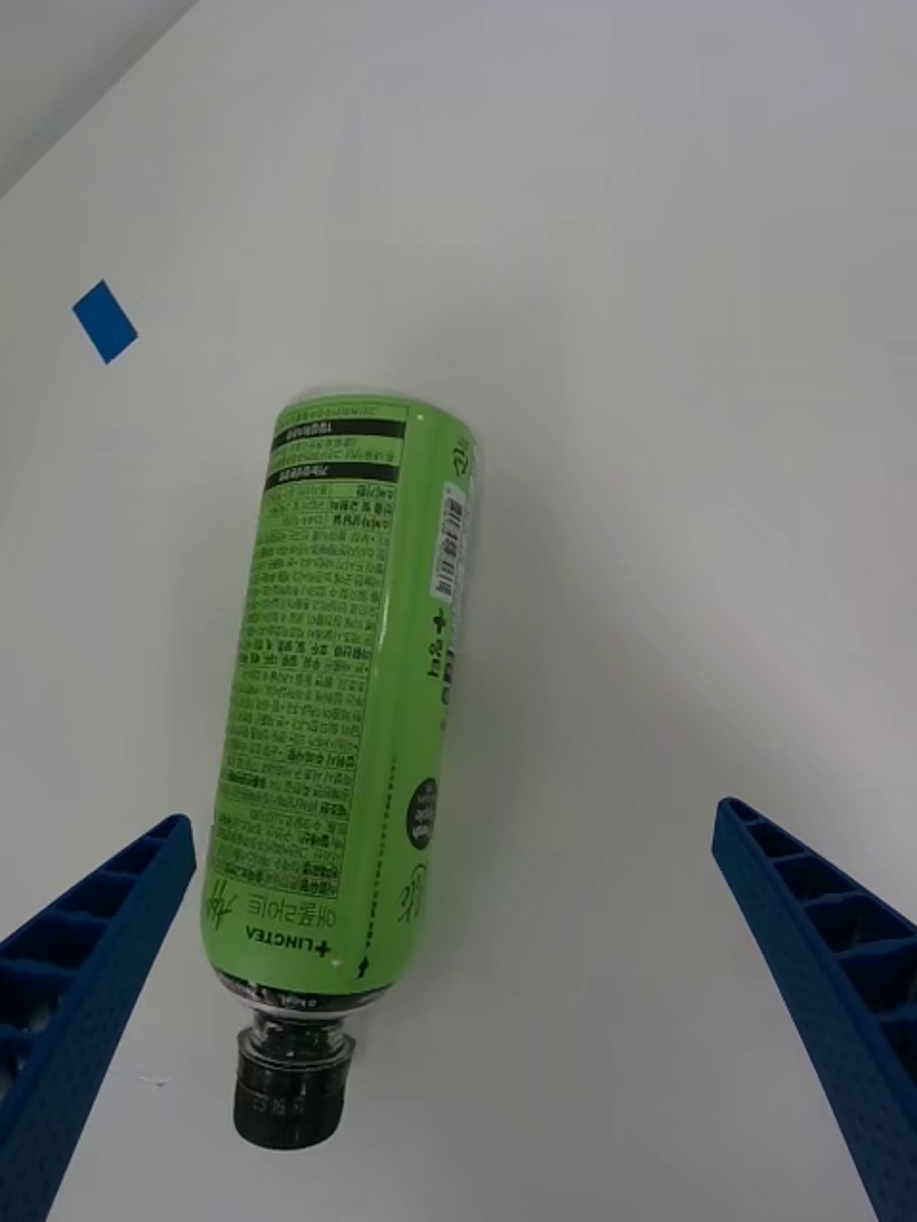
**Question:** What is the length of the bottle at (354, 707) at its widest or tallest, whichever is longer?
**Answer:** 20.2 cm

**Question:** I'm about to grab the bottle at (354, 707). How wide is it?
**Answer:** 6.0 cm

